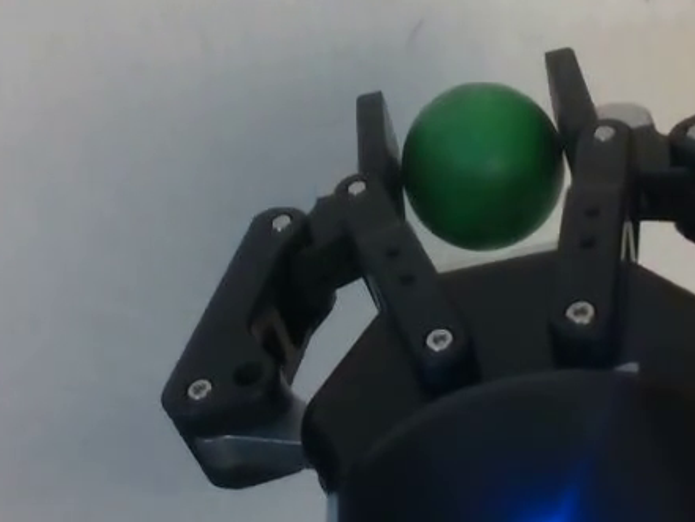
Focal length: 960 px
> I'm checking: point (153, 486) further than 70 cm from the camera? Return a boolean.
false
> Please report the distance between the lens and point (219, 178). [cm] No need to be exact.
roughly 39 cm
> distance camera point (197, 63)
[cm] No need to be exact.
roughly 36 cm
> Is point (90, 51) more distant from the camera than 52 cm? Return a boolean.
false
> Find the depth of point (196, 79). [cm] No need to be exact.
roughly 36 cm
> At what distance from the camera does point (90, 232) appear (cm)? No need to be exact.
roughly 41 cm
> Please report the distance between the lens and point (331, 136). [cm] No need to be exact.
roughly 37 cm
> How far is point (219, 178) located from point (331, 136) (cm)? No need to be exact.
roughly 5 cm
